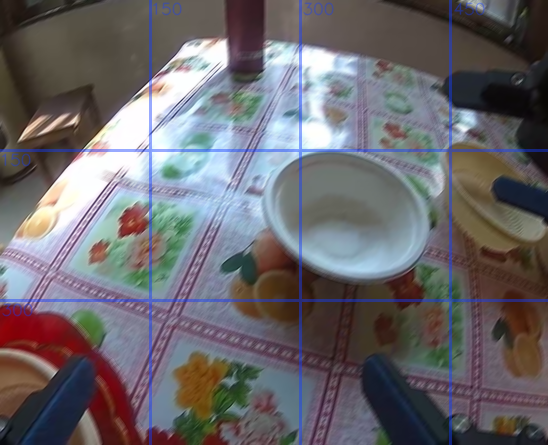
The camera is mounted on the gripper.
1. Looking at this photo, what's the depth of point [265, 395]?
18.4 cm.
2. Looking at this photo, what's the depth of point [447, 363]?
20.2 cm.
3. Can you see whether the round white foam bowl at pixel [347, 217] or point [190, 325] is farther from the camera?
The round white foam bowl at pixel [347, 217].
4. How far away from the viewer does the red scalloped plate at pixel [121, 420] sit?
13.0 cm.
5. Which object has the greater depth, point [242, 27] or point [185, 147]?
Point [242, 27].
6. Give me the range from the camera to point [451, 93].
11.4 cm.
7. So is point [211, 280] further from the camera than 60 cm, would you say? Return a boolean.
False
